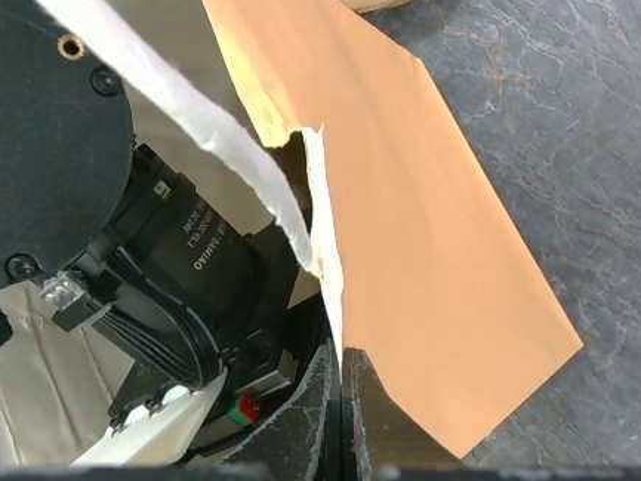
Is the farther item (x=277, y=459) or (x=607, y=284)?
(x=607, y=284)

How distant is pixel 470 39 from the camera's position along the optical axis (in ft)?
1.359

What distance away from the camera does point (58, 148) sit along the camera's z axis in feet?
0.365

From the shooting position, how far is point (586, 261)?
37.2cm

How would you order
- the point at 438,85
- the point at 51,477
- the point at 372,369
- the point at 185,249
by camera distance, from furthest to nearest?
the point at 438,85 > the point at 185,249 > the point at 372,369 > the point at 51,477

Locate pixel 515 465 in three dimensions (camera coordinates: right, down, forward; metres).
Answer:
(0.128, 0.148, 0.363)

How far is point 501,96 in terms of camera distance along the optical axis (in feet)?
1.321

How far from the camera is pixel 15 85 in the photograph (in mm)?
105

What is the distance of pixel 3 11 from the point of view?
10.5 centimetres

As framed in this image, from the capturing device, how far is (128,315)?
170 millimetres

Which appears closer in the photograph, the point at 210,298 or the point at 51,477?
the point at 51,477

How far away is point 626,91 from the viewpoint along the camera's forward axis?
0.382 metres

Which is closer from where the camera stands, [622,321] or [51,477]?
[51,477]

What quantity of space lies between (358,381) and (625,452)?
31.7 centimetres

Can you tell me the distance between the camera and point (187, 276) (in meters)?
0.168

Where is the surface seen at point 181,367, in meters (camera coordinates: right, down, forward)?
(-0.041, 0.037, 0.169)

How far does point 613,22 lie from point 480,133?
115 millimetres

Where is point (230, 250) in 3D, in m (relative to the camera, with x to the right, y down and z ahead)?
(-0.027, 0.003, 0.179)

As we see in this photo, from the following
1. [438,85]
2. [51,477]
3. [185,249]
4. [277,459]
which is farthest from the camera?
[438,85]

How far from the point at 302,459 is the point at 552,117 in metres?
0.370

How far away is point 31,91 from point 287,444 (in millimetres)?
76

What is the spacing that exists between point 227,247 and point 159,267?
2.3 centimetres
